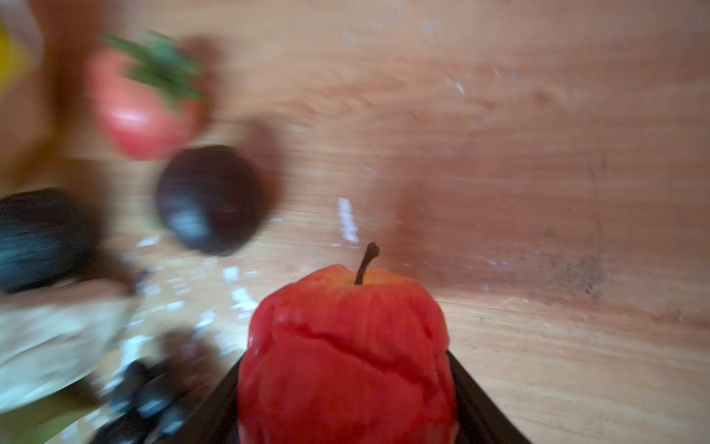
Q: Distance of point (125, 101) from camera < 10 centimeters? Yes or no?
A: No
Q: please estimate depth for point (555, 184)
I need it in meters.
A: Point (555, 184) sits about 0.146 meters away.
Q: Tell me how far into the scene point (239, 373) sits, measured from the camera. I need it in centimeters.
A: Close to 6.8 centimeters.
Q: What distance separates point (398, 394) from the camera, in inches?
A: It's 2.3 inches away.
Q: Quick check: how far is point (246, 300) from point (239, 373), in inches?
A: 4.7 inches or so.
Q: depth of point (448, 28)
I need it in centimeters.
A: Around 15.9 centimeters.
